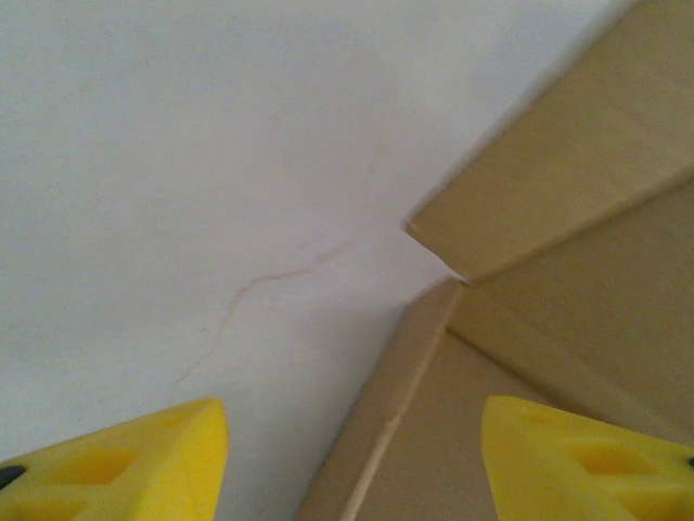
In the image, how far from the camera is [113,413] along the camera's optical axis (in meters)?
0.190

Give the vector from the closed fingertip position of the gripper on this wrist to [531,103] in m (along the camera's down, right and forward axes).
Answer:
(-0.076, 0.047, 0.018)

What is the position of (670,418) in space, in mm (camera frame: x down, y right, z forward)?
(75, 153, 200)

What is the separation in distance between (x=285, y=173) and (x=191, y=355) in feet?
0.376

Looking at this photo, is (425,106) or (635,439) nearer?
(635,439)

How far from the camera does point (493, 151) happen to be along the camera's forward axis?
0.127m

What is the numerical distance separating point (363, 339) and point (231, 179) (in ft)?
0.381

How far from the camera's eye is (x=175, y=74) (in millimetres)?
252

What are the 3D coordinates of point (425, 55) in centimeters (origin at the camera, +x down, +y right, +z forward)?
(-15.1, 5.8, 31.5)

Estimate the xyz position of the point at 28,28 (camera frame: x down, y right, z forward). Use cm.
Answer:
(-12.8, -17.7, 23.5)

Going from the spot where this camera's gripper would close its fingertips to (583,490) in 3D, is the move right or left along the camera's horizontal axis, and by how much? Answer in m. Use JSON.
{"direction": "right", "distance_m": 0.030}

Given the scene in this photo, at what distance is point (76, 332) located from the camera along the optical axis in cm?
19.6

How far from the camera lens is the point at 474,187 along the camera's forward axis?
142mm

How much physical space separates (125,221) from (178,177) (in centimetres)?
3.7

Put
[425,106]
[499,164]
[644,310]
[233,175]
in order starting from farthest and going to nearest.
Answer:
1. [425,106]
2. [233,175]
3. [644,310]
4. [499,164]

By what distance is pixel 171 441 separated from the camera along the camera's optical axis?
2.81 inches

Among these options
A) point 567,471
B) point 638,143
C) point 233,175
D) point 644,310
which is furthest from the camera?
point 233,175

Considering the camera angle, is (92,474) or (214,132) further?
(214,132)

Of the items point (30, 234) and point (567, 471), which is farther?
point (30, 234)

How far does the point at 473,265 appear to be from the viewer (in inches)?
7.05

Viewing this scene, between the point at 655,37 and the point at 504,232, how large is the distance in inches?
2.96

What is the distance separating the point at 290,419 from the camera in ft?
0.690

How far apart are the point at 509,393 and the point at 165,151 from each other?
0.785 feet

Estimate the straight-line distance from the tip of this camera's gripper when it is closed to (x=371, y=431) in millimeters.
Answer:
94

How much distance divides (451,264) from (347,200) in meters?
0.094

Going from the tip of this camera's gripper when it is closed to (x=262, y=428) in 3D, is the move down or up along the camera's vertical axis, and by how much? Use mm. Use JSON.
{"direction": "down", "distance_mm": 47}

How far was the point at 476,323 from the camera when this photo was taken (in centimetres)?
22.3
